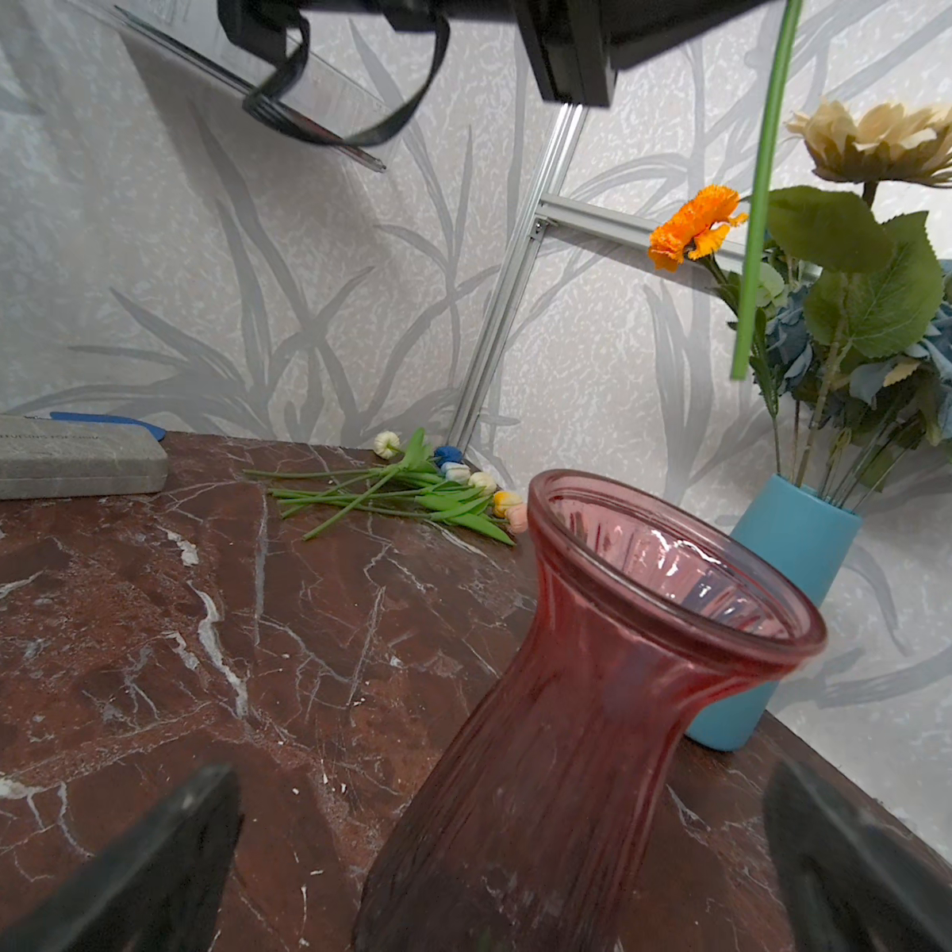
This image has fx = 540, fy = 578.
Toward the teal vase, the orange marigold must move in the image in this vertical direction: down.
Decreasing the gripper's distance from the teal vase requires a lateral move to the right.
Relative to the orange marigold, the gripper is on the left.
